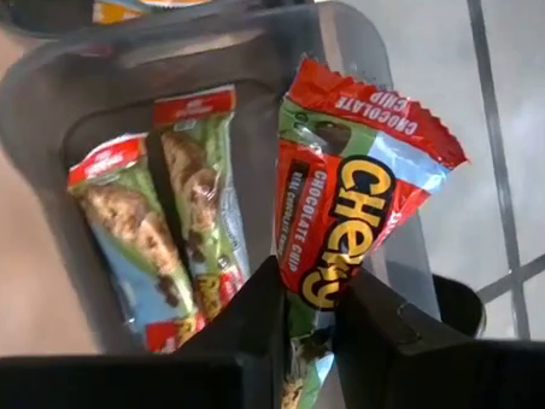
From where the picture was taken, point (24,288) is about 17.9 cm away.
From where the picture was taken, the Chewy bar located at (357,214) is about 8.0 cm away.
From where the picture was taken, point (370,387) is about 6.8 cm away.
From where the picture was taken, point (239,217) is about 18.7 cm away.
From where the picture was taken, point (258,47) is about 18.7 cm away.
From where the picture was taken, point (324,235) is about 8.1 cm away.
